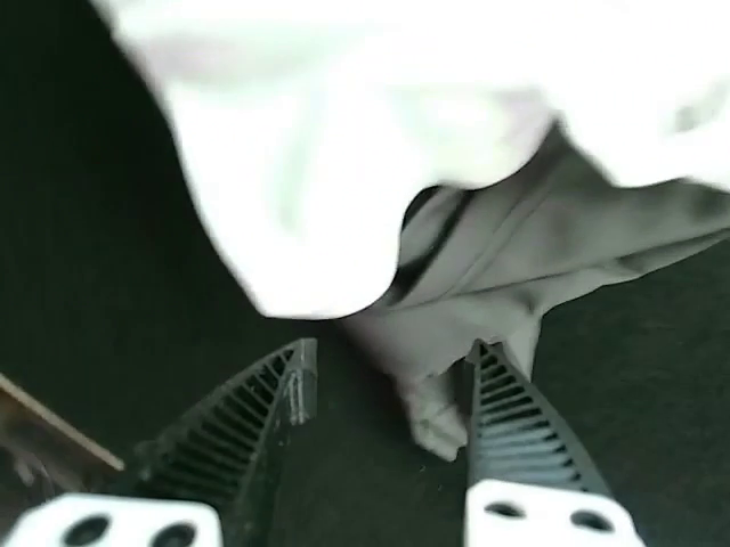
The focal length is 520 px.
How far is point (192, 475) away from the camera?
0.276 ft

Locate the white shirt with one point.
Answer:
[343, 137]

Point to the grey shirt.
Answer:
(513,275)

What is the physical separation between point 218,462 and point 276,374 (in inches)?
1.10

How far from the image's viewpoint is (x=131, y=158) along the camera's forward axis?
20.7cm

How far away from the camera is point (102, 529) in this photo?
0.232ft

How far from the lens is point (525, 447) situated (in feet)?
0.290

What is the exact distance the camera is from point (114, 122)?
0.666 feet

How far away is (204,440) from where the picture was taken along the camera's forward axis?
0.300 ft

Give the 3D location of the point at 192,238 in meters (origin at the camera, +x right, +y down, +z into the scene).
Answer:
(-0.067, -0.012, 0.217)

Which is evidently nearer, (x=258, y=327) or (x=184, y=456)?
(x=184, y=456)

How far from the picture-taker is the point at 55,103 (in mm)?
202

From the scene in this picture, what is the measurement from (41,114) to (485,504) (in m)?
0.212

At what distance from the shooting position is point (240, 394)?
0.105 m

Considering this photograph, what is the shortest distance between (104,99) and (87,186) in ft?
0.114

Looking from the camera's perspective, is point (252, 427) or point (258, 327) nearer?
point (252, 427)

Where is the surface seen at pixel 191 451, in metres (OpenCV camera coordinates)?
(-0.027, 0.031, 0.088)

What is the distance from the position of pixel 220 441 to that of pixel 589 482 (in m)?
0.061
